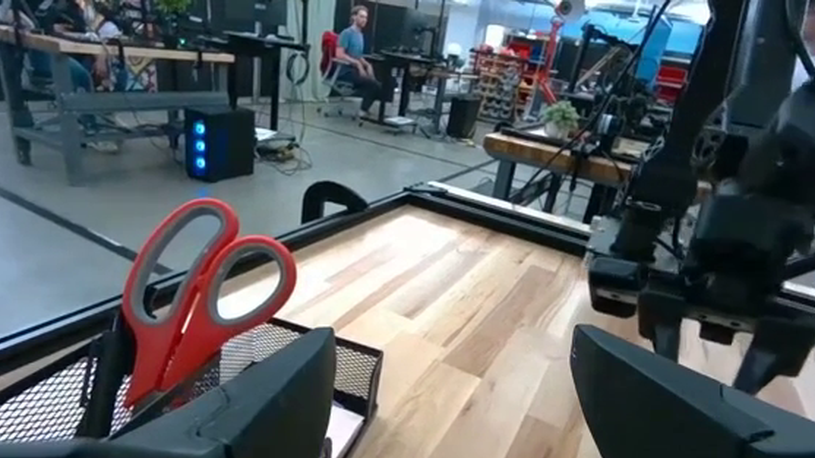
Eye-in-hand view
Measured at the fingertips, my distance to the red-handled scissors at (183,337) is 6.4in.
